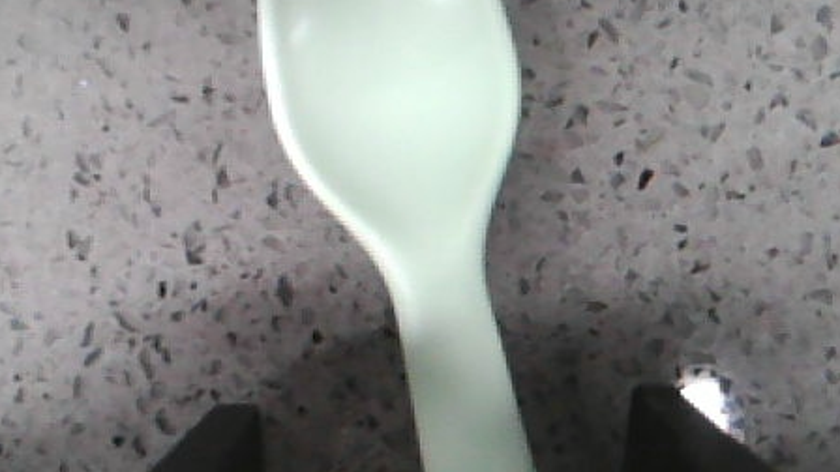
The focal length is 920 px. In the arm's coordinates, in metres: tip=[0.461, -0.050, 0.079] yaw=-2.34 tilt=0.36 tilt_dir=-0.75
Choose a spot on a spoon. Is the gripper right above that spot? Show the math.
Spoon: pixel (389, 53)
Spot straight below the gripper: (443, 454)
Gap right in the image ≈ -0.007 m
Gap up in the image ≈ 0.050 m
Image right, in the arm's axes = (cos(yaw), sin(yaw)) = (cos(-2.34), sin(-2.34)) = (-0.696, -0.718)
Image up, in the arm's axes = (-sin(yaw), cos(yaw)) = (0.718, -0.696)
Move = gap right * image right + gap up * image up = -0.007 * (-0.696, -0.718) + 0.050 * (0.718, -0.696) = (0.041, -0.030) m
New position = tip + move = (0.461, -0.050) + (0.041, -0.030) = (0.502, -0.080) m
Length of the move = sqrt(0.041^2 + (-0.030)^2) = 0.051 m
Lined up (within 0.02 m)? 0.051 >= 0.02, so no
